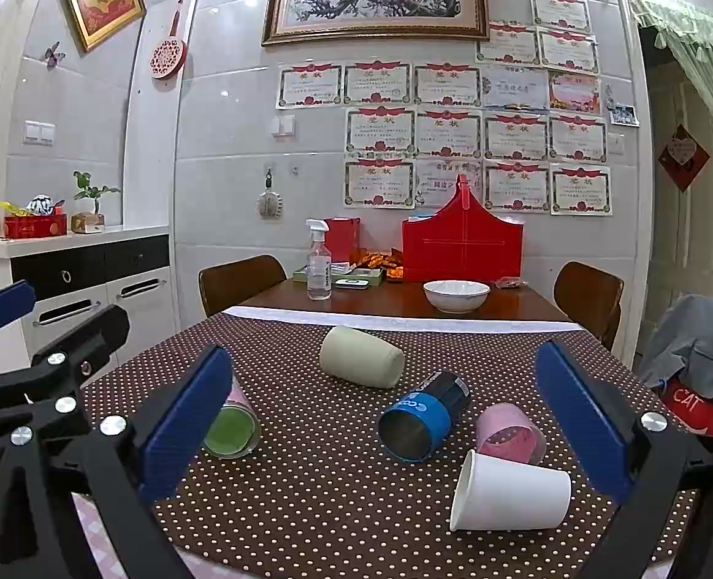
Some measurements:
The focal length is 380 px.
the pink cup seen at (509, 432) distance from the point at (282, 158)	55 inches
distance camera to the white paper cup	10 inches
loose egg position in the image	no loose egg visible
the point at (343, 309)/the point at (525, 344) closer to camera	the point at (525, 344)
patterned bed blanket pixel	patterned bed blanket not visible
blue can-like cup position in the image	(426, 416)
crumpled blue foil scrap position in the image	not in the image
